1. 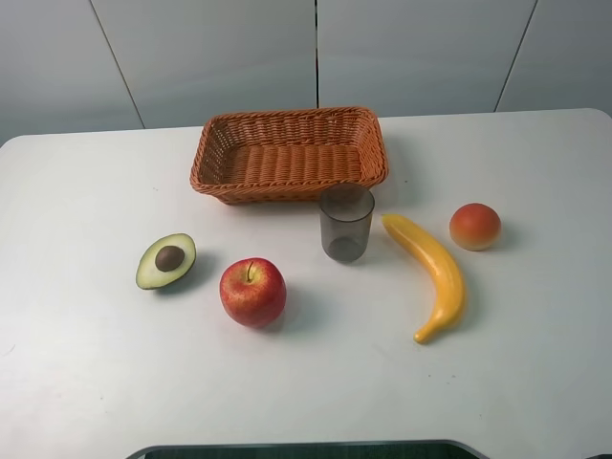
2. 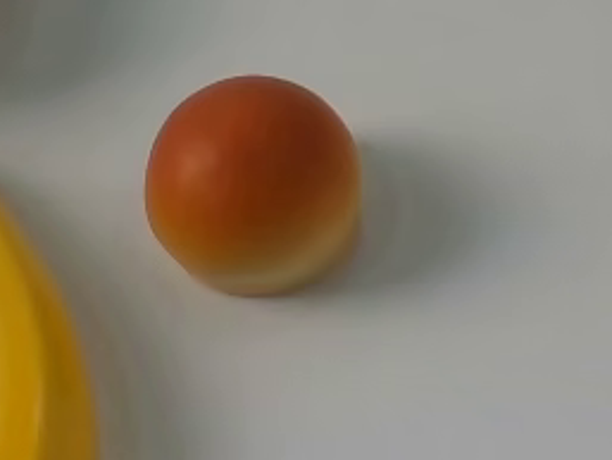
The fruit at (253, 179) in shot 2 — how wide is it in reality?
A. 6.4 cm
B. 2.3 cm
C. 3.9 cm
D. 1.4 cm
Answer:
A
